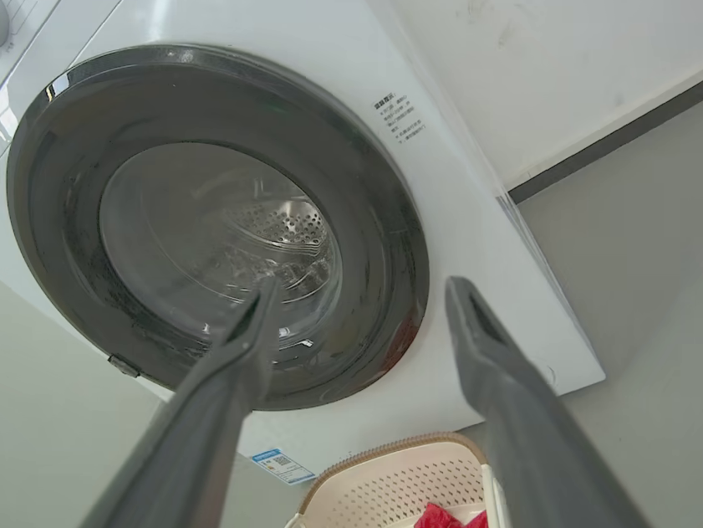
How far would I have to move to get from the surface at (x=425, y=112) to the surface at (x=379, y=168) in a straight line? Report lengths in millimeters.
about 70 millimetres

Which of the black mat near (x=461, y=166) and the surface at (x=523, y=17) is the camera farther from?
I can't spot any black mat.

Find the distance between the door near (x=50, y=186) and the camera. Report lengths in millimeters.
about 447 millimetres

Give me the depth of the surface at (x=89, y=363). Report lengths in millimeters.
about 1211 millimetres

